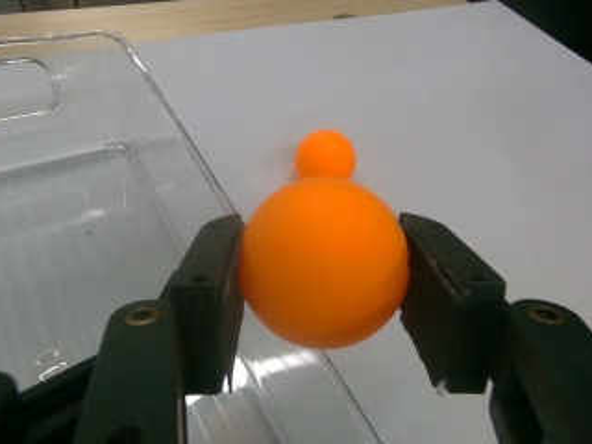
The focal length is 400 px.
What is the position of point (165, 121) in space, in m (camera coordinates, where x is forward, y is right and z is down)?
(0.177, -0.059, -0.045)

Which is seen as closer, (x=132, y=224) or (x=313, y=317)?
(x=313, y=317)

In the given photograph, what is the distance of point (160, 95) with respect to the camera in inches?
6.93

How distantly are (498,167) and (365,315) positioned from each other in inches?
12.28

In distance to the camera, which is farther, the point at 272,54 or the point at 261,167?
the point at 272,54

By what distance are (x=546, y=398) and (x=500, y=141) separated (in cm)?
35.9

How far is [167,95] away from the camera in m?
0.293

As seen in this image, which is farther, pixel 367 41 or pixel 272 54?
pixel 367 41

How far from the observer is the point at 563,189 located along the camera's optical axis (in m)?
0.340

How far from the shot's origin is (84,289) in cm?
19.3

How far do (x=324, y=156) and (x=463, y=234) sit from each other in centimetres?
11.4

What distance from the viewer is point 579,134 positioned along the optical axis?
40.4cm

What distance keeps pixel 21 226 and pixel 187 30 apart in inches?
10.62

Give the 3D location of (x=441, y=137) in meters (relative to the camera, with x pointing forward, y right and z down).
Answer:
(0.343, 0.123, -0.071)

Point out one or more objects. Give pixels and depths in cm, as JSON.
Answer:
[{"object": "held ball", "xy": [324, 265], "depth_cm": 7.2}]

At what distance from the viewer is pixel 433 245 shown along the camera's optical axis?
7.5 cm

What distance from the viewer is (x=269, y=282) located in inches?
2.99

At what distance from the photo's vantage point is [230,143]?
0.278m
